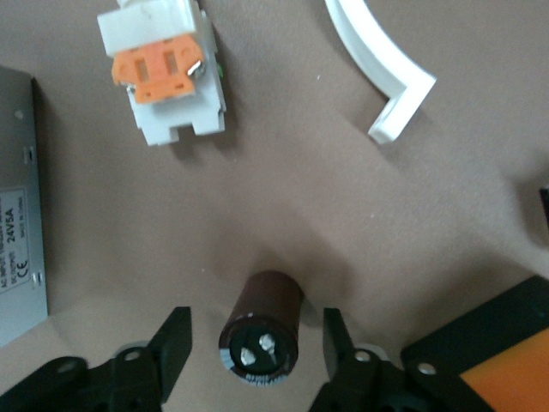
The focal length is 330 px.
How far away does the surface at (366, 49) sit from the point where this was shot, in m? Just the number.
0.122
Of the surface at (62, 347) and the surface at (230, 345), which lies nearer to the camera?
surface at (230, 345)
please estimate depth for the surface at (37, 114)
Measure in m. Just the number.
0.159
